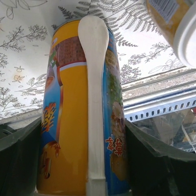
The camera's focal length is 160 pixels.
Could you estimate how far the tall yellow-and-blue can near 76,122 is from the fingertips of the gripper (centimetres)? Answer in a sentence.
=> The tall yellow-and-blue can near 76,122 sits 5.2 centimetres from the gripper's fingertips.
